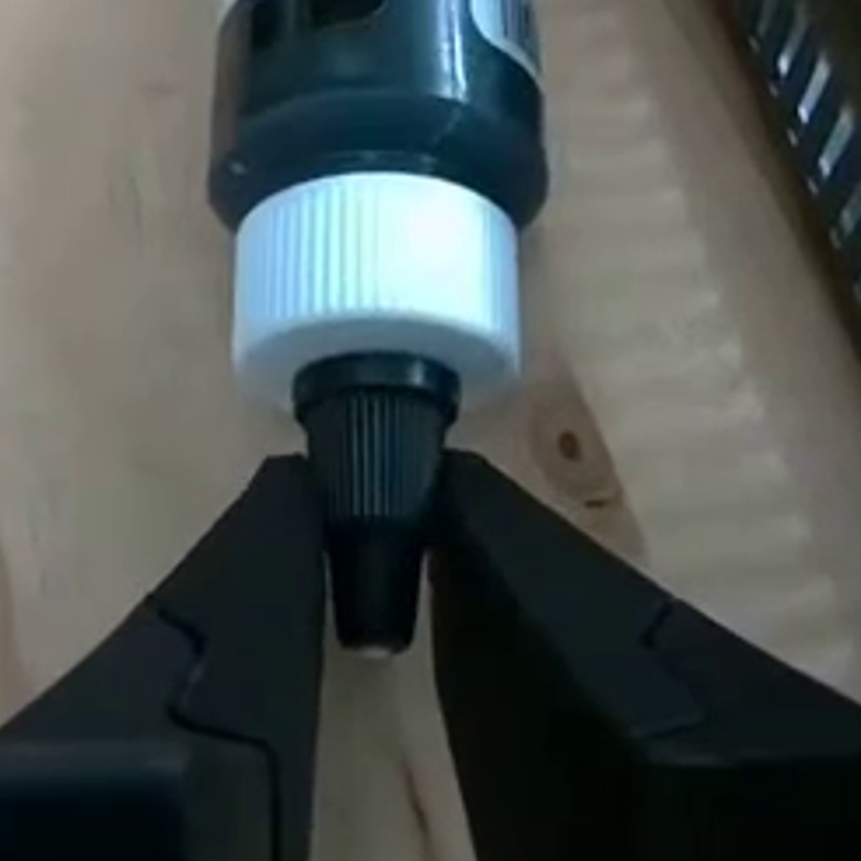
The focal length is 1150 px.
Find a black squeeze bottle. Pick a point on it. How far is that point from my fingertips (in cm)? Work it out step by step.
Where the fingertips would meet: pixel (401, 524), depth ≈ 10.9 cm
Black squeeze bottle: pixel (376, 176), depth ≈ 10.6 cm
Ahead = object depth - fingertip depth = 10.6 - 10.9 = -0.3 cm
Right of the fingertips ≈ -0.3 cm
Down from the fingertips ≈ -3.3 cm
Total distance = √(ahead² + right² + down²) = √((-0.3)² + (-0.3)² + (-3.3)²) = 3.3 cm
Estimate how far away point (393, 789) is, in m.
0.109
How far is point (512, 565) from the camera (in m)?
0.082
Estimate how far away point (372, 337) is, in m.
0.103
